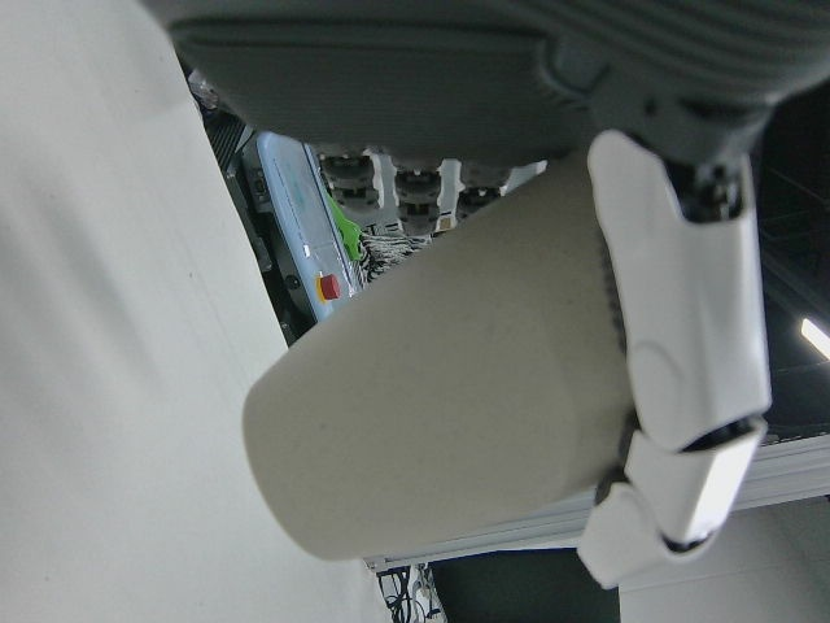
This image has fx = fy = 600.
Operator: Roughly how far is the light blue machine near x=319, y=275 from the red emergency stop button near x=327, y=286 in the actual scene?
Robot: 1.7 cm
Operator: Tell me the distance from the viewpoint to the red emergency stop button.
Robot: 66.9 cm
